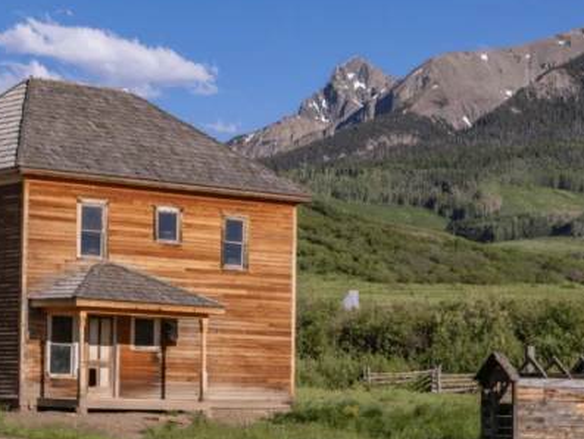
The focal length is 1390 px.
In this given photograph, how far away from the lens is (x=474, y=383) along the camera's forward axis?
43627mm

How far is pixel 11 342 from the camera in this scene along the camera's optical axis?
3083cm

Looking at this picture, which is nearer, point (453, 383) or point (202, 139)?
point (202, 139)

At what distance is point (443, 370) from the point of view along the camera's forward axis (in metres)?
46.4

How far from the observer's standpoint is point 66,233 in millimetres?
31281

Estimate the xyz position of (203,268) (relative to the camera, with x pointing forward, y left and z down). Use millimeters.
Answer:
(33044, 2089, 1169)

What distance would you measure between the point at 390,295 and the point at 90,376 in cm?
4259

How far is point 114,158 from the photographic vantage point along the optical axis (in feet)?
107

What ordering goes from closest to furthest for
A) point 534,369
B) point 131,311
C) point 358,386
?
point 534,369, point 131,311, point 358,386

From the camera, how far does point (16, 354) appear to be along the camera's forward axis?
30.7 metres

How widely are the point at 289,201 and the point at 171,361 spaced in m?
5.10

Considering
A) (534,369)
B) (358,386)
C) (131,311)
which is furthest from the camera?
(358,386)

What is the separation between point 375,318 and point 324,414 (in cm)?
1879

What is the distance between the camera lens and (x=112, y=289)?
30469 millimetres

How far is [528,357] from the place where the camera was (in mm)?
24075

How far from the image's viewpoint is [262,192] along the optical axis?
3375cm

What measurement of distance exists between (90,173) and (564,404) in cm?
1294

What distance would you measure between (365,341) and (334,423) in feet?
65.2

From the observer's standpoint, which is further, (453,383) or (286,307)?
(453,383)

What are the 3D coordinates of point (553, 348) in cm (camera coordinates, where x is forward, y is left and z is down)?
(4593, -874, 430)

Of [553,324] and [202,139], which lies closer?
[202,139]

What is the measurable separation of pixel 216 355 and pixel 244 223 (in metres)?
3.29

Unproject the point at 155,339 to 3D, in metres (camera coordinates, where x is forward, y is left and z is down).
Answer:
(32.39, 3.17, 2.78)
